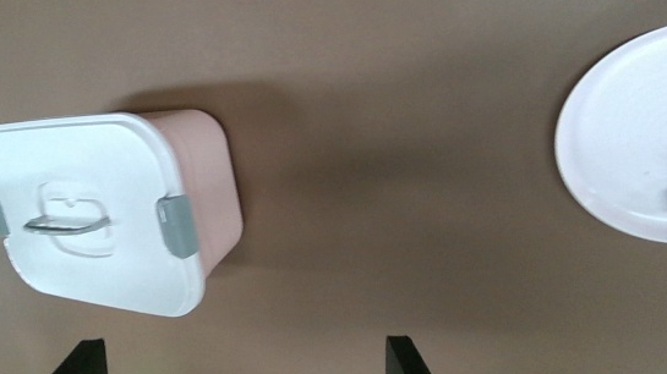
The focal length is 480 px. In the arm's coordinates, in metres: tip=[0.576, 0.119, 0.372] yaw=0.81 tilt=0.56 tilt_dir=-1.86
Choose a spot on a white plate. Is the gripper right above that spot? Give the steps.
White plate: pixel (611, 135)
Spot straight below the gripper: (446, 116)
Gap right in the image ≈ 0.139 m
Gap up in the image ≈ -0.001 m
Image right, in the arm's axes = (cos(yaw), sin(yaw)) = (cos(0.81), sin(0.81)) = (0.689, 0.724)
Image up, in the arm's axes = (-sin(yaw), cos(yaw)) = (-0.724, 0.689)
Move = gap right × image right + gap up × image up = 0.139 × (0.689, 0.724) + (-0.001) × (-0.724, 0.689) = (0.096, 0.100) m
New position = tip + move = (0.576, 0.119) + (0.096, 0.100) = (0.672, 0.219) m
Distance to move = √(0.096² + 0.100²) = 0.139 m
Lined up (within 0.02 m)? 0.139 ≥ 0.02, so no
